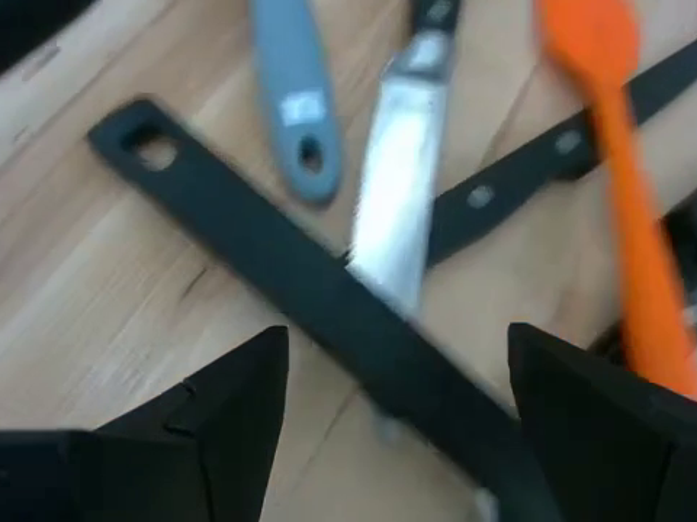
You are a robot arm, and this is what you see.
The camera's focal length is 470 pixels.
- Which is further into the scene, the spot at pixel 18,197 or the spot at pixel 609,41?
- the spot at pixel 609,41
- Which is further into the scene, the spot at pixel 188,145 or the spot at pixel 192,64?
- the spot at pixel 192,64
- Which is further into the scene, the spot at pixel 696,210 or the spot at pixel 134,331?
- the spot at pixel 696,210
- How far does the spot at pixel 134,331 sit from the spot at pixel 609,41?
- 19.7 cm
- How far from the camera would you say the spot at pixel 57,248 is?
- 13.4 cm
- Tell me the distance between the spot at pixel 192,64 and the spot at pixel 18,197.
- 6.8 cm
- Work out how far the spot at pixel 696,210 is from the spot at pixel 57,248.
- 19.6 cm
